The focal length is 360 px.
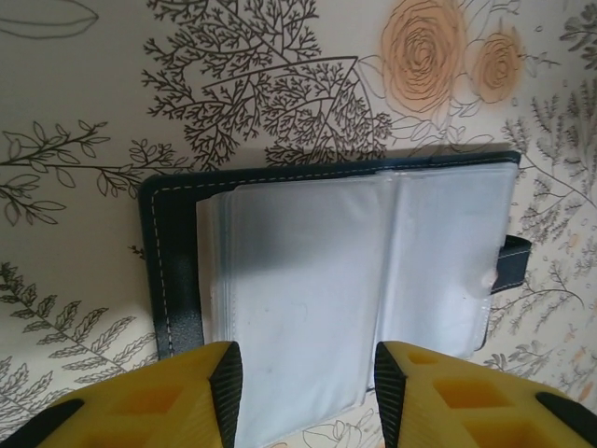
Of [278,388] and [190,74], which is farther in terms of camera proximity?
[278,388]

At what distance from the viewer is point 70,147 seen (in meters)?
0.084

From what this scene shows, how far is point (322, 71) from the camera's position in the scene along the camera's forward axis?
10.9cm

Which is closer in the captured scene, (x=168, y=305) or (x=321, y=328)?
(x=168, y=305)

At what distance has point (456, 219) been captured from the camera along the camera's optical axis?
5.67 inches

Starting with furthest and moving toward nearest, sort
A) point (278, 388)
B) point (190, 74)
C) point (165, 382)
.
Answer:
1. point (278, 388)
2. point (190, 74)
3. point (165, 382)

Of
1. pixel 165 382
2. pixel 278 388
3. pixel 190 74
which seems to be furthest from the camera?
pixel 278 388

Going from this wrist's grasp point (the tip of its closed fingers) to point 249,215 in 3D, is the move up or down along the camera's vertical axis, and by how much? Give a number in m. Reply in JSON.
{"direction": "up", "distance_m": 0.037}

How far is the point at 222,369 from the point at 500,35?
155mm

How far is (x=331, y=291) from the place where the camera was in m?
0.123

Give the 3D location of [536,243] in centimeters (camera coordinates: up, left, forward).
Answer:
(-1.0, -13.3, 20.3)

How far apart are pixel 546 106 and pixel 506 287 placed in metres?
0.087

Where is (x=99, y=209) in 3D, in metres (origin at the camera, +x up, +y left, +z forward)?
(0.004, 0.051, 0.091)

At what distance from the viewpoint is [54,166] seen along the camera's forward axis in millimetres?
84

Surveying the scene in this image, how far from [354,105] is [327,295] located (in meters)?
0.063

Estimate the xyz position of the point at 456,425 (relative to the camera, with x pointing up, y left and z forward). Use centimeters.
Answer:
(-3.0, -2.3, 5.4)

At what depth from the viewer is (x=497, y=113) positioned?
154mm

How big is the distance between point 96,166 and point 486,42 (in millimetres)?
143

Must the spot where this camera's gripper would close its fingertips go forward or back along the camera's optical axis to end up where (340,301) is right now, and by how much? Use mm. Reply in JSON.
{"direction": "forward", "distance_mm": 33}

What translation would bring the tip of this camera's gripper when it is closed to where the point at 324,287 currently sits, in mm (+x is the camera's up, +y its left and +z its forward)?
(13, -6, 27)

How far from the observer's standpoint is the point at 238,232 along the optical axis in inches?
3.90

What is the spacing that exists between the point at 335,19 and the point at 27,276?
10.8 cm

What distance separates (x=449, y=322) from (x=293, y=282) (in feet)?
0.291

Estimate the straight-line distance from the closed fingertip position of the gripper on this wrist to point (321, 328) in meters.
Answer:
0.032

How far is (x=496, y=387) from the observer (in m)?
0.065

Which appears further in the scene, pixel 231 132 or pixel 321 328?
pixel 321 328

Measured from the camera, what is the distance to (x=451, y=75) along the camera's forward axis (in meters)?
0.135
